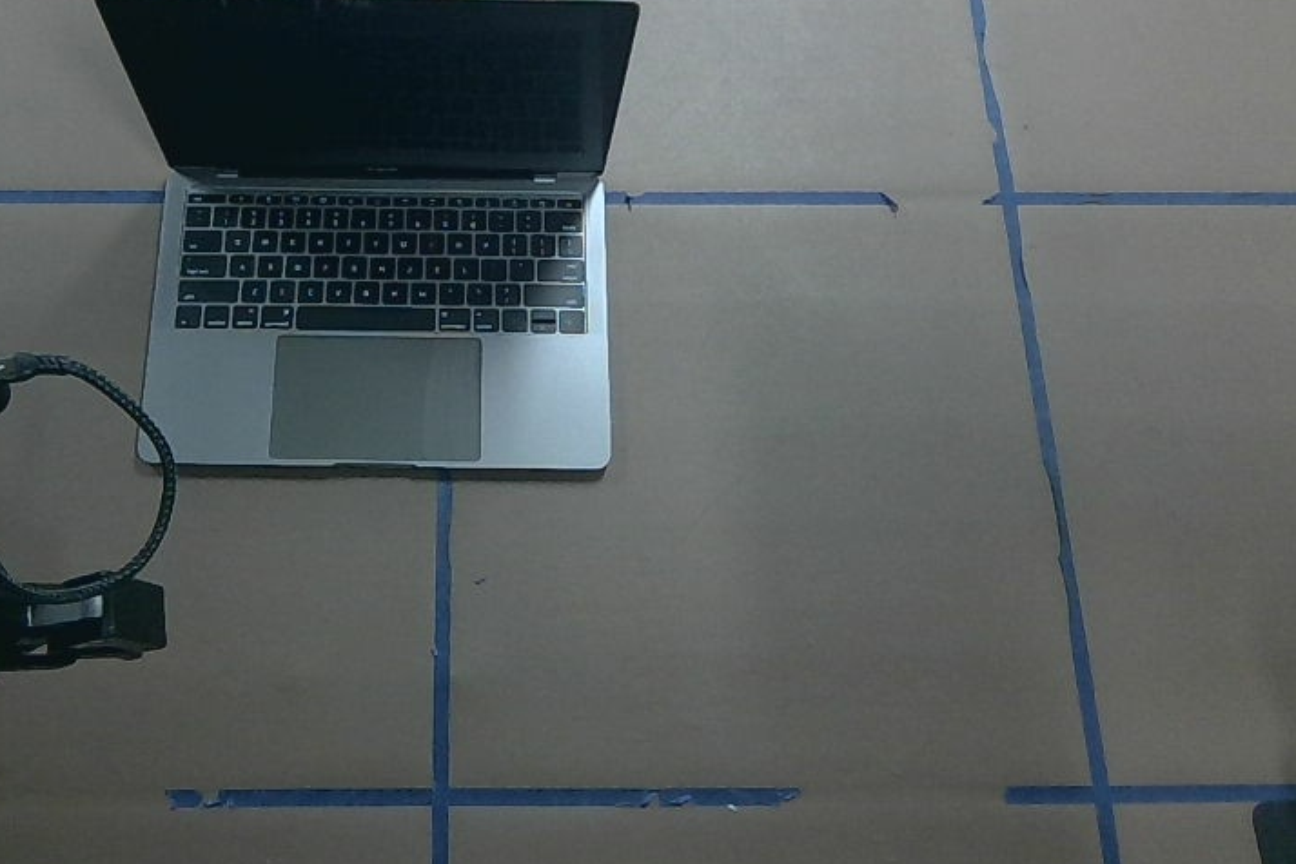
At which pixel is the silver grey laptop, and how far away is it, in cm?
(383, 235), 87.7 cm
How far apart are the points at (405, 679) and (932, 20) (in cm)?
61.6
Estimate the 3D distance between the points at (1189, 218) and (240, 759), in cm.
74.1
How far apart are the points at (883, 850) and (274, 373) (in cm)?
47.6
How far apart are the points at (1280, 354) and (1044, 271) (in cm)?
16.2
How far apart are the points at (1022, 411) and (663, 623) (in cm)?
28.5
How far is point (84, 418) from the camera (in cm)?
83.4
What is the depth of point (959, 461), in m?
0.83
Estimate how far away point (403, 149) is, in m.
0.90
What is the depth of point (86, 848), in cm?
74.2
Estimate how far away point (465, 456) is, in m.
0.82
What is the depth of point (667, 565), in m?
0.81
